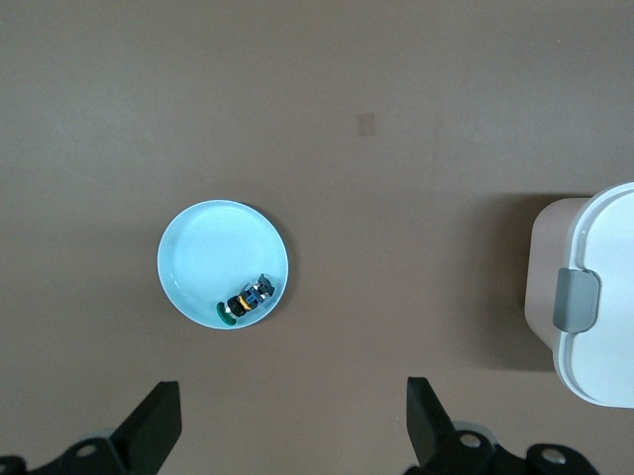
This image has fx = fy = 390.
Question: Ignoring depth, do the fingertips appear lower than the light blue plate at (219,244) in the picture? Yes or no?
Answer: Yes

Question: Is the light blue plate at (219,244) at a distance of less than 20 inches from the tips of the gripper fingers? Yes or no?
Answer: Yes

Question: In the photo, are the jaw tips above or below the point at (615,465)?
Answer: Above

